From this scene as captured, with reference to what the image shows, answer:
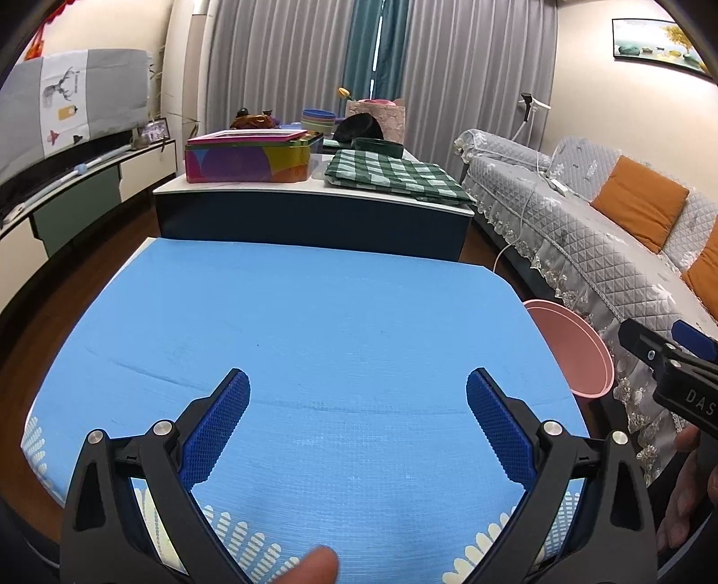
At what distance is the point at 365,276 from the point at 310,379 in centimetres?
19.4

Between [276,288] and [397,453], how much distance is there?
0.849 feet

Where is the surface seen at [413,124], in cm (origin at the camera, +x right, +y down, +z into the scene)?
(43.4, -133.5, 187.1)

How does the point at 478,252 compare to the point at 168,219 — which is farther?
the point at 478,252

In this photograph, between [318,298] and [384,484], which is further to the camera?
[318,298]

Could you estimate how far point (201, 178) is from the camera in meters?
0.417

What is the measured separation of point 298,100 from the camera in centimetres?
173.2

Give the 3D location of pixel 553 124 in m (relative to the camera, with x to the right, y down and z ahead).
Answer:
(1.648, -1.425, 1.571)

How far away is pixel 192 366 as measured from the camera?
24.5cm

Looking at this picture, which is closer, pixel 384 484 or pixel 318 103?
pixel 384 484

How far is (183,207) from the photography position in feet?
1.348

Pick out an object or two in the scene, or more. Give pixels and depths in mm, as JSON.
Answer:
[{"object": "blue tabletop", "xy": [314, 324], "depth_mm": 324}, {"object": "bin", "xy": [579, 351], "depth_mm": 447}]

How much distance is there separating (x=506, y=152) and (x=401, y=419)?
6.175ft

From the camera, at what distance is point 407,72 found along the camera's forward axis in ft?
5.245

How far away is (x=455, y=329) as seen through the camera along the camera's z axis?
0.342 meters

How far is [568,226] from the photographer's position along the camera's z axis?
71.4cm

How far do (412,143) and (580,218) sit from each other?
1.641m

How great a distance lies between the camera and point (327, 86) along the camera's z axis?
167.3cm
